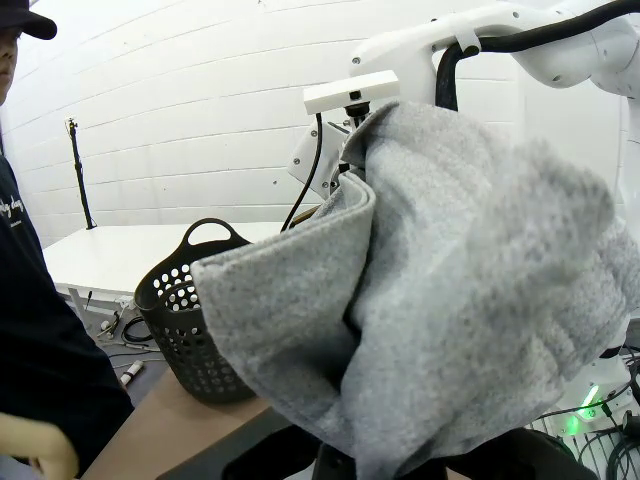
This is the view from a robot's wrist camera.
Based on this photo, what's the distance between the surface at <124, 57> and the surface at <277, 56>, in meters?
Roughly 0.953 meters.
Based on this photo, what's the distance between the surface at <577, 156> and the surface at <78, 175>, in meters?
Roughly 2.391 meters.
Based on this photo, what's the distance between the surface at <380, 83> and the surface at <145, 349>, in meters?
Roughly 2.196 meters.
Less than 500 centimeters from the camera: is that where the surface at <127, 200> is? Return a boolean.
true
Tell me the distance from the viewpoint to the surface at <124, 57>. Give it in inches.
Around 66.1 inches.
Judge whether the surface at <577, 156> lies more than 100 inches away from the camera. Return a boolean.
false
